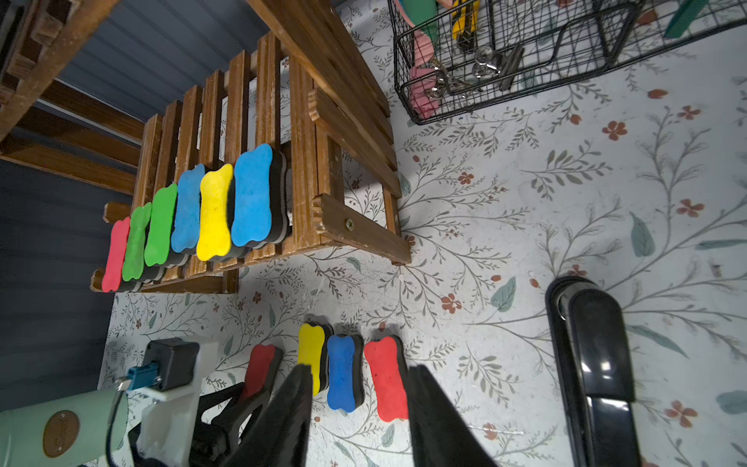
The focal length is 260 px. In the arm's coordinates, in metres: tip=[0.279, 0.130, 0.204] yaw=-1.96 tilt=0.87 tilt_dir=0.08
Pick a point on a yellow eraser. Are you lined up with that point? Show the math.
Yellow eraser: pixel (214, 244)
Going straight down, the gripper lands at: (455, 336)
Error right in the picture: about -0.143 m
Error up in the picture: about 0.067 m
Picture right, in the arm's axes = (cos(yaw), sin(yaw)) = (cos(-1.96), sin(-1.96)) = (-0.379, -0.925)
Picture up, in the arm's axes = (-sin(yaw), cos(yaw)) = (0.925, -0.379)
Move = error right * picture right + error up * picture up = -0.143 * (-0.379, -0.925) + 0.067 * (0.925, -0.379) = (0.116, 0.107) m
New position = tip + move = (0.279, 0.130) + (0.116, 0.107) = (0.395, 0.237) m
Distance to move = sqrt(0.116^2 + 0.107^2) = 0.158 m
Lined up (within 0.02 m)? 0.158 >= 0.02, so no
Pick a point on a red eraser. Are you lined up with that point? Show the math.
Red eraser: pixel (385, 355)
Going straight down, the gripper lands at: (455, 336)
Error right in the picture: about -0.068 m
Error up in the picture: about -0.019 m
Picture right, in the arm's axes = (cos(yaw), sin(yaw)) = (cos(-1.96), sin(-1.96)) = (-0.379, -0.925)
Picture up, in the arm's axes = (-sin(yaw), cos(yaw)) = (0.925, -0.379)
Move = error right * picture right + error up * picture up = -0.068 * (-0.379, -0.925) + (-0.019) * (0.925, -0.379) = (0.008, 0.070) m
New position = tip + move = (0.279, 0.130) + (0.008, 0.070) = (0.287, 0.200) m
Distance to move = sqrt(0.008^2 + 0.070^2) = 0.070 m
Lined up (within 0.02 m)? 0.070 >= 0.02, so no
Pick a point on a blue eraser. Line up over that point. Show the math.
Blue eraser: pixel (343, 346)
Going straight down, the gripper lands at: (455, 336)
Error right in the picture: about -0.118 m
Error up in the picture: about -0.014 m
Picture right, in the arm's axes = (cos(yaw), sin(yaw)) = (cos(-1.96), sin(-1.96)) = (-0.379, -0.925)
Picture up, in the arm's axes = (-sin(yaw), cos(yaw)) = (0.925, -0.379)
Move = error right * picture right + error up * picture up = -0.118 * (-0.379, -0.925) + (-0.014) * (0.925, -0.379) = (0.032, 0.114) m
New position = tip + move = (0.279, 0.130) + (0.032, 0.114) = (0.311, 0.244) m
Distance to move = sqrt(0.032^2 + 0.114^2) = 0.118 m
Already lined up (within 0.02 m)? 0.118 >= 0.02, so no
